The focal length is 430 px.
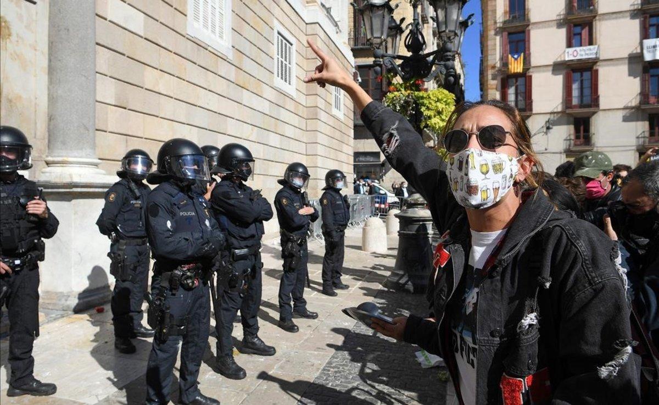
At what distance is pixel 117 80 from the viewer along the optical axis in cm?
705

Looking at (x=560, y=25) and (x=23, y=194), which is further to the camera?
(x=560, y=25)

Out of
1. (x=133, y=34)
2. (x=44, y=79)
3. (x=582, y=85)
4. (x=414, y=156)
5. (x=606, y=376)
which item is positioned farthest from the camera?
(x=582, y=85)

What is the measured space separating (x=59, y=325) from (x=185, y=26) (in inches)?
247

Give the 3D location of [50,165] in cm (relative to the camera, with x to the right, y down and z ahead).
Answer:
(-394, -53, 607)

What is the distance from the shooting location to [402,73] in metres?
7.58

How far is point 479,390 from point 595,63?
4032cm

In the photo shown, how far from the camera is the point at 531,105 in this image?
1410 inches

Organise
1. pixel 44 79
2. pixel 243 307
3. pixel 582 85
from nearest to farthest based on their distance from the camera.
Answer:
pixel 243 307 → pixel 44 79 → pixel 582 85

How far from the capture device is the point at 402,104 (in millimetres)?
7523

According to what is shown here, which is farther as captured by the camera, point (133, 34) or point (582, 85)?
point (582, 85)

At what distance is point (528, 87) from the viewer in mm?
35750

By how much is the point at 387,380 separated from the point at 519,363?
3053 millimetres

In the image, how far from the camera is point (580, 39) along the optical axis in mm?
35031

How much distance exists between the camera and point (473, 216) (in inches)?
60.3

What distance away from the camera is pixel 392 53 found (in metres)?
7.75

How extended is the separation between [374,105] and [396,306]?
16.5ft

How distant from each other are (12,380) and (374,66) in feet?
20.7

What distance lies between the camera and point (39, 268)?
5.91 m

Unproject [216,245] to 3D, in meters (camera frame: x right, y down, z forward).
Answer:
(-0.95, 0.36, 3.60)

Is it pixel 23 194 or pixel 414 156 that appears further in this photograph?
pixel 23 194

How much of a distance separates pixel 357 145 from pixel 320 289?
28039mm

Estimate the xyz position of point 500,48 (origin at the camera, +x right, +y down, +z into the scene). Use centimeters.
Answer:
(1458, -1315, 3672)
